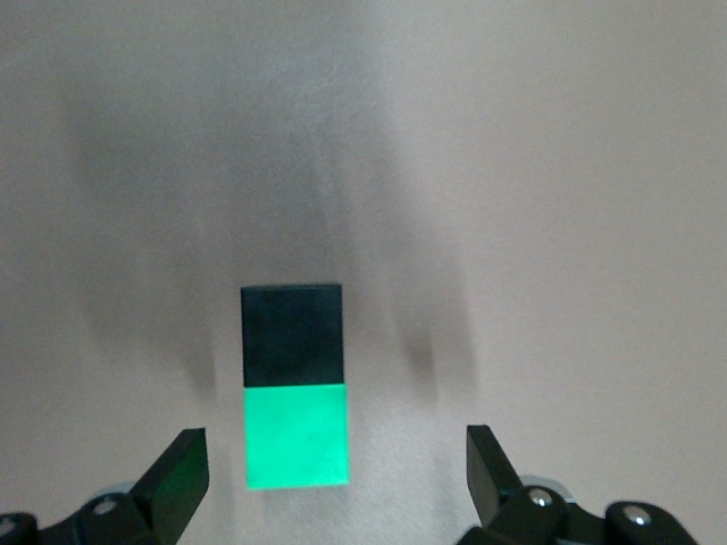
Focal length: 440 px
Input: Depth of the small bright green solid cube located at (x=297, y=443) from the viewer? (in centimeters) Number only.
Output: 14.4
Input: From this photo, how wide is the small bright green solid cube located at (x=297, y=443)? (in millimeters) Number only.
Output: 33
